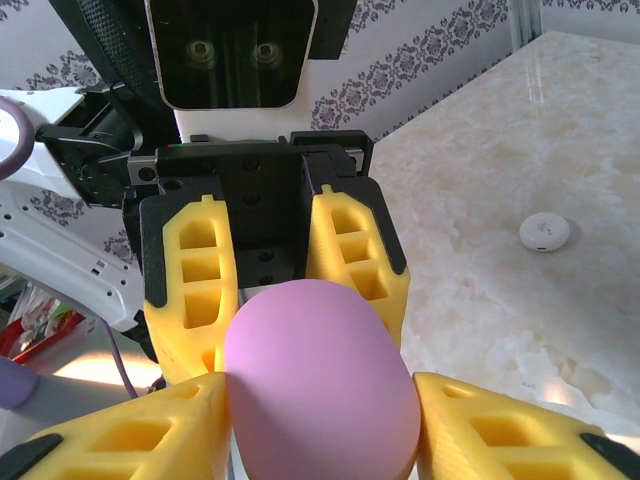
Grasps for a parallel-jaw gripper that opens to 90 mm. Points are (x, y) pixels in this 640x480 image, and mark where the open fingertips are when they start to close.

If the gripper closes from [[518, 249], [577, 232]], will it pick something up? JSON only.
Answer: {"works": true}

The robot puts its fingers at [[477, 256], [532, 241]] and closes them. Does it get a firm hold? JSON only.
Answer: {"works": false, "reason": "finger_hits_object"}

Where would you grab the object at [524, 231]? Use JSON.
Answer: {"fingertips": [[511, 239], [580, 233]]}

